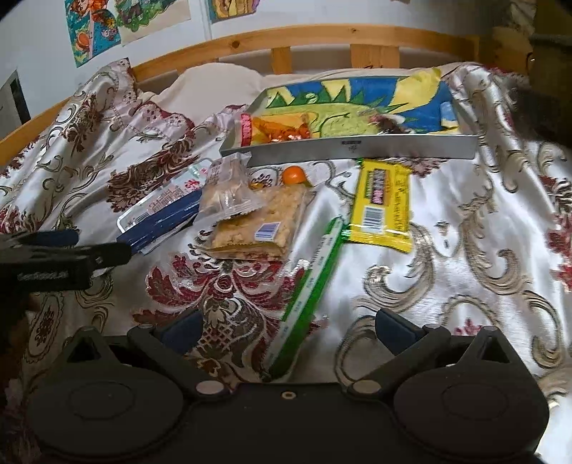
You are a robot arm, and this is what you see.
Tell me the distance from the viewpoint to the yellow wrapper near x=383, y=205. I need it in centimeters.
Measured from the camera, the yellow wrapper near x=383, y=205 is 22.1 centimeters away.
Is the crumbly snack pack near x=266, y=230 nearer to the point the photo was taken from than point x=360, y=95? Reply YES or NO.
YES
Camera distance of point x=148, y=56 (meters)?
The distance from the camera to point x=148, y=56 is 0.572 meters.
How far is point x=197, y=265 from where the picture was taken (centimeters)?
The range from the camera to point x=197, y=265 is 22.9 centimeters.
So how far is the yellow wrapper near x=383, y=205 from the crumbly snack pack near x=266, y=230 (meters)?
Measured in 3D, the distance from the yellow wrapper near x=383, y=205 to the crumbly snack pack near x=266, y=230 is 0.103 meters.
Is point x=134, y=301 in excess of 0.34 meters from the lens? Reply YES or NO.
NO
